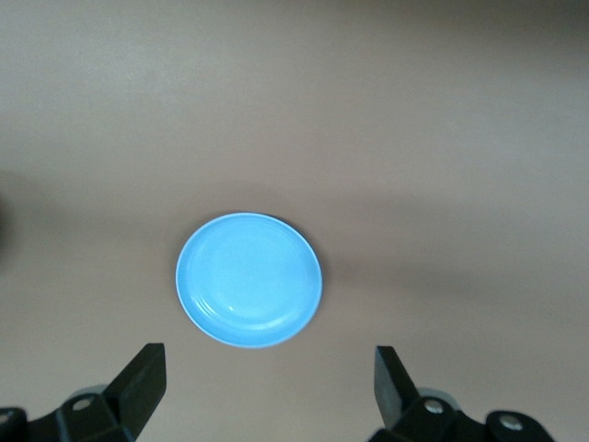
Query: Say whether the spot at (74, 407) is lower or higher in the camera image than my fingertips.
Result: lower
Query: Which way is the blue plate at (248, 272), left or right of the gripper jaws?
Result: left
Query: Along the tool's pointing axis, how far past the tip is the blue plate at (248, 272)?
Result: 33.1cm
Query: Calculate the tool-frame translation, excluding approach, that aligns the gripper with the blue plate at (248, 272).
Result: 5.3cm left, 4.8cm down
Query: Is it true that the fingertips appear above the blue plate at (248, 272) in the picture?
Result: no
